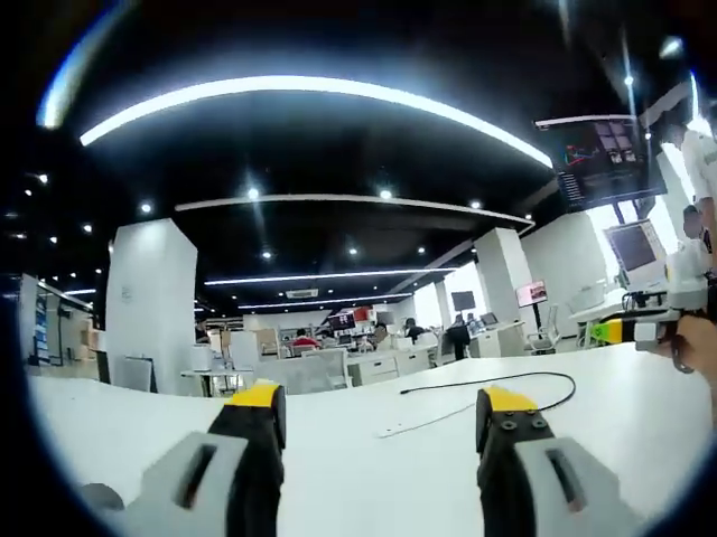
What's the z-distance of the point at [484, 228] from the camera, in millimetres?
4653
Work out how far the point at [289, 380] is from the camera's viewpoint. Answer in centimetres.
106
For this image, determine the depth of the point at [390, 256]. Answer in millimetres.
5544
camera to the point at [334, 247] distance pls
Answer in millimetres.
4645
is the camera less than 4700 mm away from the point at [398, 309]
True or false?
false
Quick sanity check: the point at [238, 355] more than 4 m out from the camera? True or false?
false
